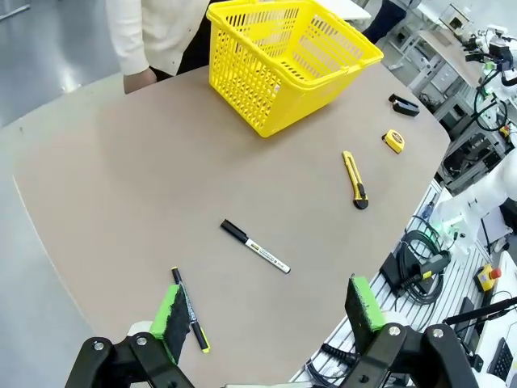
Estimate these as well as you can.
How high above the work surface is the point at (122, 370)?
roughly 32.0 centimeters

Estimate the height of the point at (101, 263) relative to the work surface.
roughly 0.0 centimeters

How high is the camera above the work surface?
roughly 43.7 centimeters

